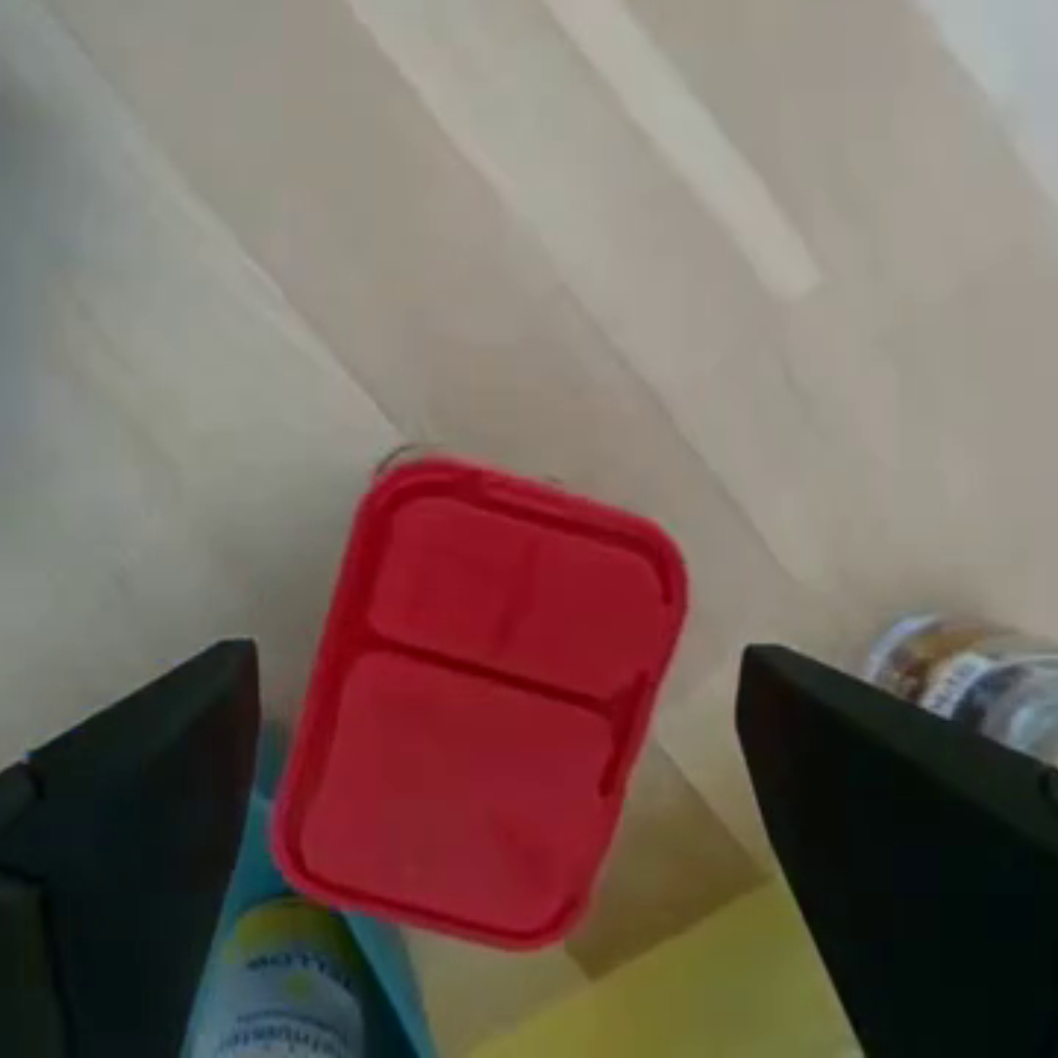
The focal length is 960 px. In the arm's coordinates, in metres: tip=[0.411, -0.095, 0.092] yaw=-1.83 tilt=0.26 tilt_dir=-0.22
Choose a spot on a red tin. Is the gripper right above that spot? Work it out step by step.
Red tin: pixel (477, 706)
Spot straight below the gripper: (498, 647)
Error right in the picture: about -0.002 m
Error up in the picture: about -0.008 m
Picture right, in the arm's axes = (cos(yaw), sin(yaw)) = (cos(-1.83), sin(-1.83)) = (-0.256, -0.967)
Picture up, in the arm's axes = (-sin(yaw), cos(yaw)) = (0.967, -0.256)
Move = error right * picture right + error up * picture up = -0.002 * (-0.256, -0.967) + (-0.008) * (0.967, -0.256) = (-0.007, 0.004) m
Target = tip + move = (0.411, -0.095) + (-0.007, 0.004) = (0.404, -0.091) m
Distance to move = sqrt((-0.007)^2 + 0.004^2) = 0.008 m
Lined up (within 0.02 m)? 0.008 < 0.02, so yes
